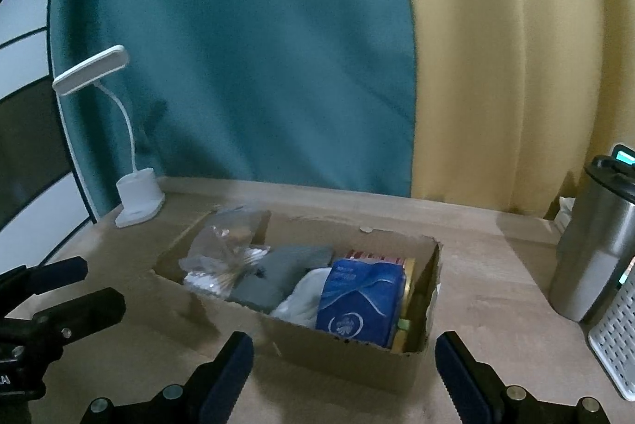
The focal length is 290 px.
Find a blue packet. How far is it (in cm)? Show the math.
Pixel: (362, 295)
Edges: (322, 291), (399, 307)
Apparent size = sqrt((399 - 322)^2 + (307 - 291)^2) = 79 px
Real size: about 5.9 cm
Depth = focal length * real size / apparent size = 290 * 5.9 / 79 = 21.7 cm
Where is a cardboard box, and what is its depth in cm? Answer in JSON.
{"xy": [370, 364], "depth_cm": 17.7}
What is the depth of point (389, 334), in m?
0.190
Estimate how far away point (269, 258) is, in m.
0.267
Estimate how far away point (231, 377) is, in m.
0.086
